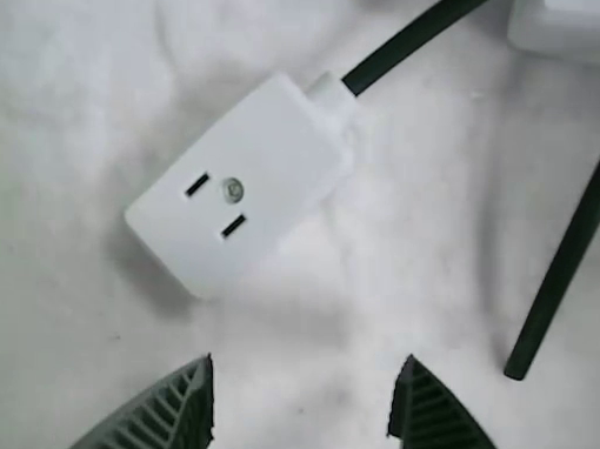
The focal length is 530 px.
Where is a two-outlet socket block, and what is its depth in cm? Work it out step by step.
Position in the image: (275, 153)
Edges: (162, 264), (344, 87)
Size in the image = sqrt((344 - 162)^2 + (264 - 87)^2) = 254 px
Real size: about 4.9 cm
Distance from the camera = focal length * real size / size in the image = 530 * 4.9 / 254 = 10.2 cm
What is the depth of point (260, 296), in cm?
12.5
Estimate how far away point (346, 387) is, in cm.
12.8
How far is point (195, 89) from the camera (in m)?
0.117
